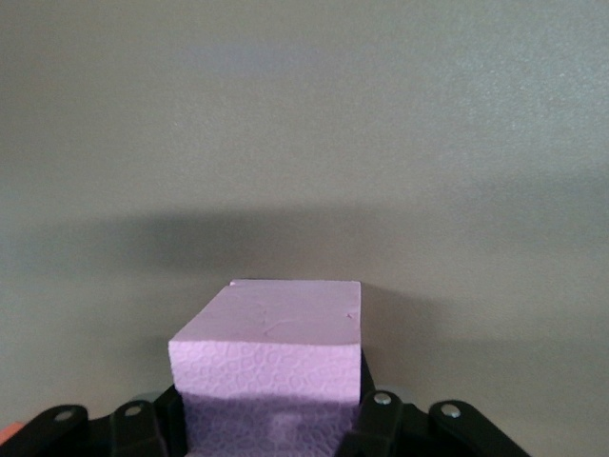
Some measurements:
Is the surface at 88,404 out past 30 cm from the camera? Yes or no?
No
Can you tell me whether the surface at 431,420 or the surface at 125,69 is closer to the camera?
The surface at 431,420
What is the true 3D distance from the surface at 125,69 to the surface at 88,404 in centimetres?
Approx. 18.7 cm
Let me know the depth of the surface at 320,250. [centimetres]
Approx. 16.8 cm
